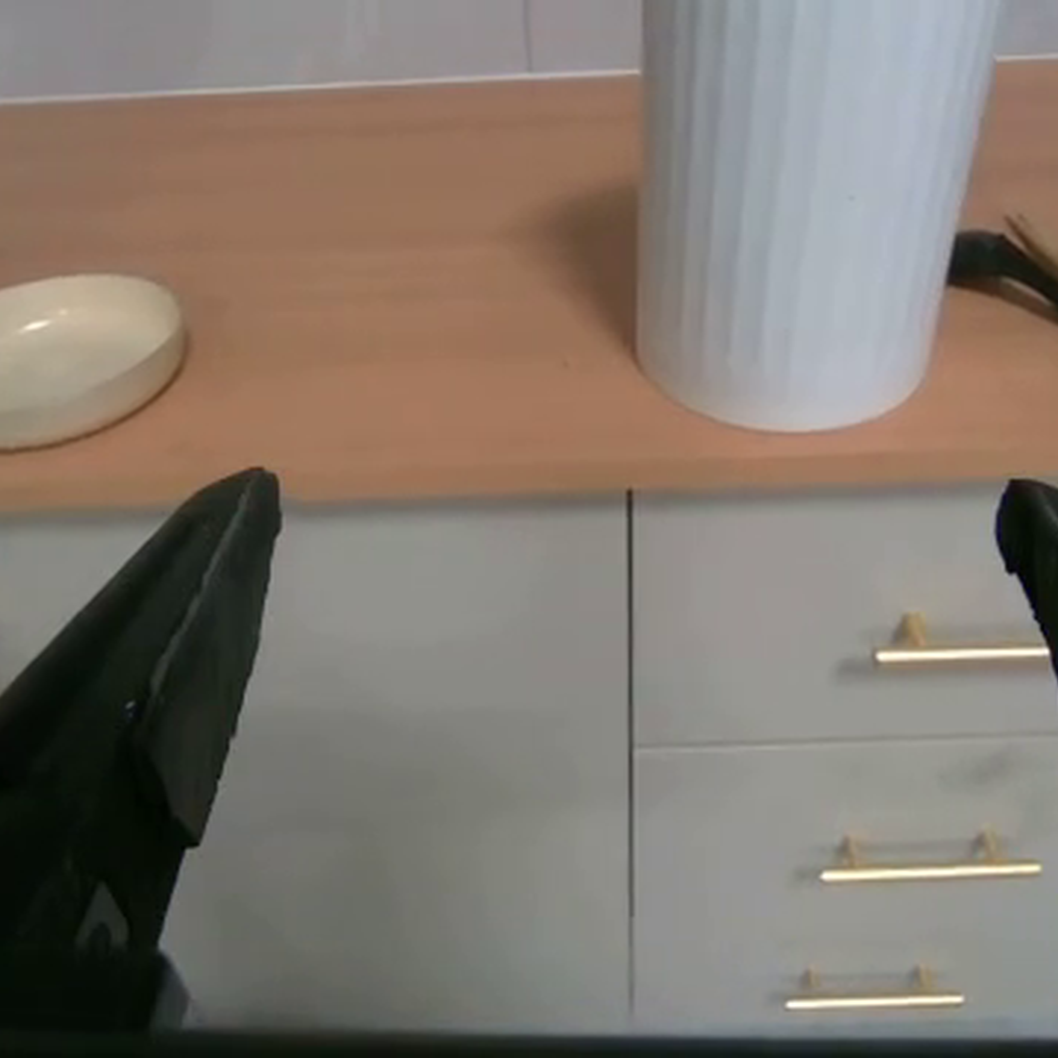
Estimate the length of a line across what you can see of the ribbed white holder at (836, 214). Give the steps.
Real size ≈ 13.0 cm
Endpoints: (637, 211), (958, 217)
Apparent size = √((958 - 637)² + (217 - 211)²) = 321 px
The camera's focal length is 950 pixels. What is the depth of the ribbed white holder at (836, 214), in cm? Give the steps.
Depth = focal length · real size / apparent size = 950 · 13.0 / 321 = 38.5 cm
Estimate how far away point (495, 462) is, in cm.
40.8
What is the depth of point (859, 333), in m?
0.389
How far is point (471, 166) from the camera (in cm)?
63.6
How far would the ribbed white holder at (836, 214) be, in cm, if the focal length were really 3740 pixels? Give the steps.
Depth = focal length · real size / apparent size = 3740 · 13.0 / 321 = 151.5 cm
